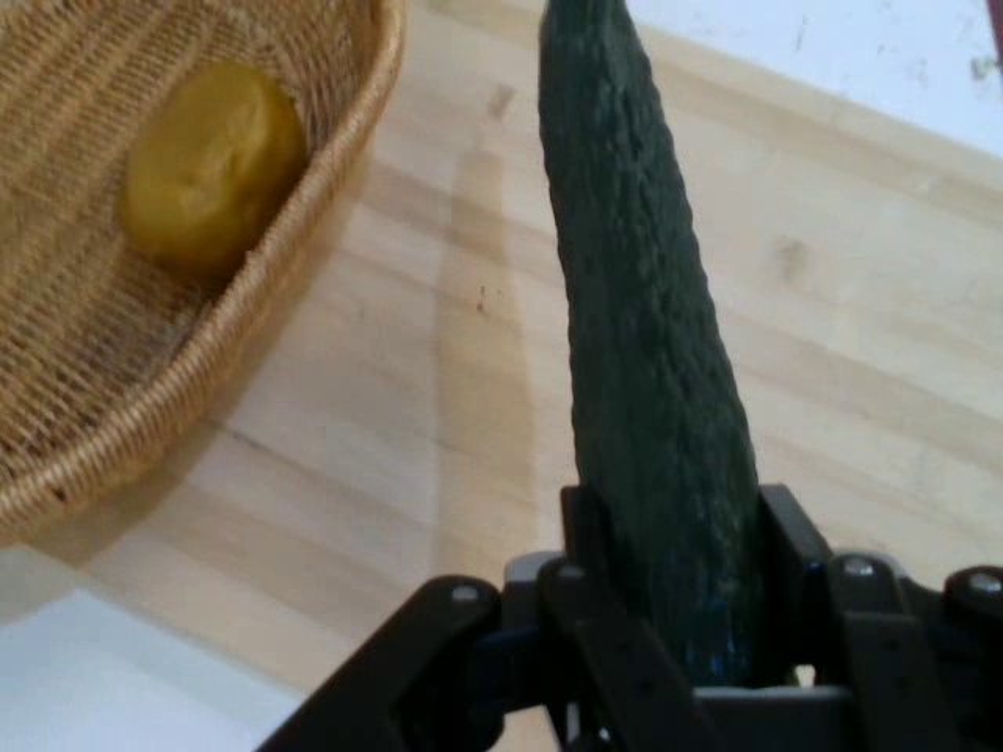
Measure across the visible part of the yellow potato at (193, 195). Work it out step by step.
Actual size ~ 8.4 cm
Endpoints: (152, 259), (270, 78)
Size in pixels = sqrt((270 - 152)**2 + (259 - 78)**2) = 216 px
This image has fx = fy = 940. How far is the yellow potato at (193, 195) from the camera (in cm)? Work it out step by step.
Depth = focal length * actual size / size in pixels = 940 * 8.4 / 216 = 36.6 cm
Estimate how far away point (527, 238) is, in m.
0.41
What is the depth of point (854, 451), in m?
0.38
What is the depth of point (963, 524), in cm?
36.4
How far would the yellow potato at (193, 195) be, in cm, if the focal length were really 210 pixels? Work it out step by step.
Depth = focal length * actual size / size in pixels = 210 * 8.4 / 216 = 8.2 cm
